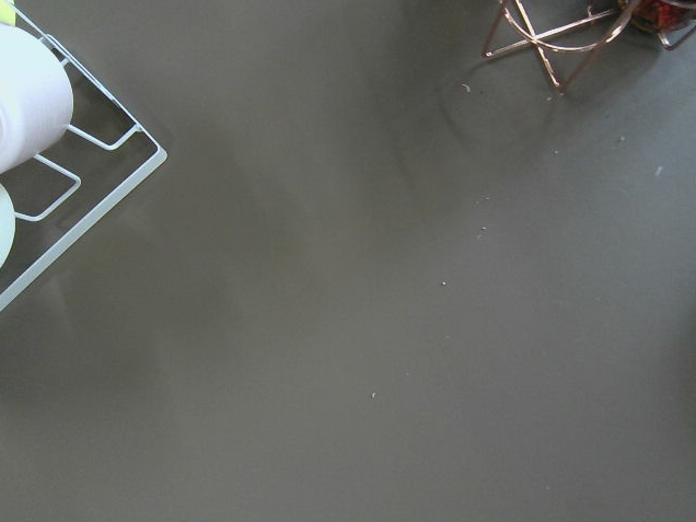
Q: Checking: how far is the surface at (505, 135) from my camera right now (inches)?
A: 17.1 inches
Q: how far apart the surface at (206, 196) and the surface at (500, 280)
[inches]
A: 9.9 inches
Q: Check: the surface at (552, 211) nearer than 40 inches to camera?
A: yes
